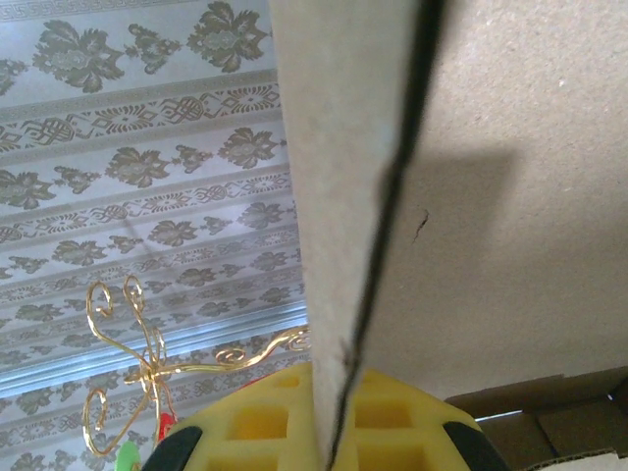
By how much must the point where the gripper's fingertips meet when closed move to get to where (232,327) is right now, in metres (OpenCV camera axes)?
(-0.193, 0.173, 0.773)

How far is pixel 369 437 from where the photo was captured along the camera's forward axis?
6.1 centimetres

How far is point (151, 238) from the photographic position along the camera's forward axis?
1.892 ft

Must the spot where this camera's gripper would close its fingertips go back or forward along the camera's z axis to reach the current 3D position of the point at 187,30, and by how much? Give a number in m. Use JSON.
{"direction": "forward", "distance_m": 0.253}

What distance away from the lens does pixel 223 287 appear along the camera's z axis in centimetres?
75.5

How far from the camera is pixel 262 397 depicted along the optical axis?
0.240 feet

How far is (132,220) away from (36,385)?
22.18 inches

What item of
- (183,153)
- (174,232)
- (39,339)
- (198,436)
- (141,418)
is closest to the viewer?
(198,436)

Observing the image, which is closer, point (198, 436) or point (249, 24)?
point (198, 436)

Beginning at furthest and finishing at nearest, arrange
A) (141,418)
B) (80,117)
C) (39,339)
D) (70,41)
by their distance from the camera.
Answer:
(141,418)
(39,339)
(80,117)
(70,41)

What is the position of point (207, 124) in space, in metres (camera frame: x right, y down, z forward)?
(-0.124, -0.126, 0.435)

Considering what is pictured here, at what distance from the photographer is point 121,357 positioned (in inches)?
32.24

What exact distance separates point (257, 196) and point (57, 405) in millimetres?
662

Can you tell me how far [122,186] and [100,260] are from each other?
0.172 metres

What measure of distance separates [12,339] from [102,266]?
0.287 m

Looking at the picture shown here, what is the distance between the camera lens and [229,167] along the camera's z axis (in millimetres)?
498

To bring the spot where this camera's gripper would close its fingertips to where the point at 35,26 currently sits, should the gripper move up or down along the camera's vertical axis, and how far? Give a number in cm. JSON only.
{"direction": "up", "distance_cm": 20.8}

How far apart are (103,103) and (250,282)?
44.8 cm

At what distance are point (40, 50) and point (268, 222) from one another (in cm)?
35.8

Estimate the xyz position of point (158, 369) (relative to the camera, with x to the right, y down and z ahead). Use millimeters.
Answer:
(-178, 150, 426)

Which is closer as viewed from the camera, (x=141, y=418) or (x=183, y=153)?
(x=183, y=153)

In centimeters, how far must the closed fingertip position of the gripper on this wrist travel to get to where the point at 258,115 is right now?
39.6

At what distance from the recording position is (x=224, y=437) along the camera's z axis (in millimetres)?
61

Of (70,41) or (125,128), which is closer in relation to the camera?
(70,41)

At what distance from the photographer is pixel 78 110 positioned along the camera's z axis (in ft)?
1.252

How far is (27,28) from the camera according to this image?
315 mm

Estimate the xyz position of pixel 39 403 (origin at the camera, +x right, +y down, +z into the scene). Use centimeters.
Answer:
(-58.3, 35.5, 79.7)
